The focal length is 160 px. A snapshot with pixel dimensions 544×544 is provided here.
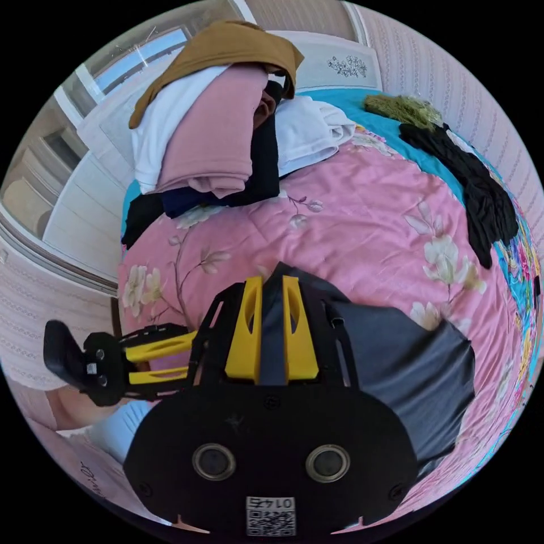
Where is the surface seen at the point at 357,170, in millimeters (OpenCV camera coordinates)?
(155, -197, 229)

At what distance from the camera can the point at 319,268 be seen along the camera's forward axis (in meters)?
0.193

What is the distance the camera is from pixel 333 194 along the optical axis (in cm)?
22.4

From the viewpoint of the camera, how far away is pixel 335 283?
0.184 metres

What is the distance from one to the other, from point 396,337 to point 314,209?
0.208 metres

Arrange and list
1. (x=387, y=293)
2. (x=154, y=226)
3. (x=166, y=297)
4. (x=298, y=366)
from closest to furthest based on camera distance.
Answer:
(x=298, y=366) → (x=387, y=293) → (x=166, y=297) → (x=154, y=226)

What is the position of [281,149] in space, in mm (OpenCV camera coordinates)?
(13, -198, 198)

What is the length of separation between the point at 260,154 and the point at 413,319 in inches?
11.66

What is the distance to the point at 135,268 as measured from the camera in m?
0.275

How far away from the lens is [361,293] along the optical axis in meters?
0.175

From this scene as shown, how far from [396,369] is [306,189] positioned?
0.954 feet

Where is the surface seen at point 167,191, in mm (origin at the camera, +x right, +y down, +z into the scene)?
(-182, -148, 215)

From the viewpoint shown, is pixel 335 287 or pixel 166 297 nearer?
pixel 335 287

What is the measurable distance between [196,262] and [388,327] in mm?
280

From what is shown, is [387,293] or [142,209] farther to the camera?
[142,209]

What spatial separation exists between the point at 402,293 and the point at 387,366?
93mm

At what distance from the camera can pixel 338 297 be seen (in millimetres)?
173

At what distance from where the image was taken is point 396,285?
168 millimetres

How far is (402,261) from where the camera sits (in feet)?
0.569

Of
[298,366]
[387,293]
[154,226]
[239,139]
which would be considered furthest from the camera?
[154,226]

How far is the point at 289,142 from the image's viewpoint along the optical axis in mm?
192

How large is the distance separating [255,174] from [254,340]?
0.217 meters

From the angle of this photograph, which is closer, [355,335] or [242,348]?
[242,348]
